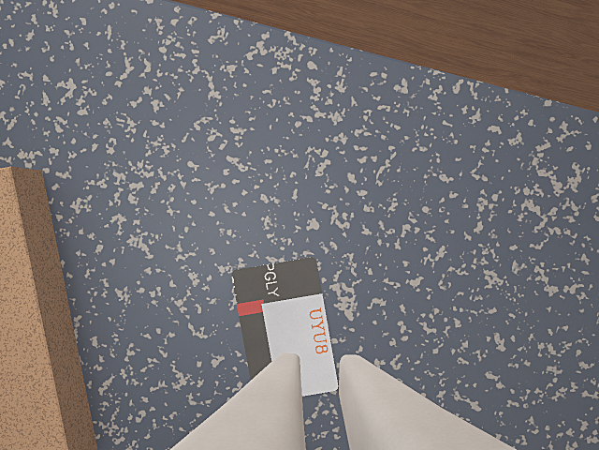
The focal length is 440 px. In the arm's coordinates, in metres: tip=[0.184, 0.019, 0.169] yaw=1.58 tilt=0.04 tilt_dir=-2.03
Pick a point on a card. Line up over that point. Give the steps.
Card: at (285, 320)
Spot straight below the gripper: (312, 290)
Offset right in the picture ≈ -0.016 m
Offset up in the picture ≈ -0.019 m
Picture right, in the arm's axes = (cos(yaw), sin(yaw)) = (cos(1.58), sin(1.58)) = (-0.009, 1.000)
Picture up, in the arm's axes = (-sin(yaw), cos(yaw)) = (-1.000, -0.009)
Move = offset right * picture right + offset up * picture up = -0.016 * (-0.009, 1.000) + (-0.019) * (-1.000, -0.009) = (0.019, -0.016) m
Target = tip + move = (0.184, 0.019) + (0.019, -0.016) = (0.203, 0.003) m
Distance to move = sqrt(0.019^2 + (-0.016)^2) = 0.025 m
Lined up before the move (within 0.02 m)? 0.025 >= 0.02, so no
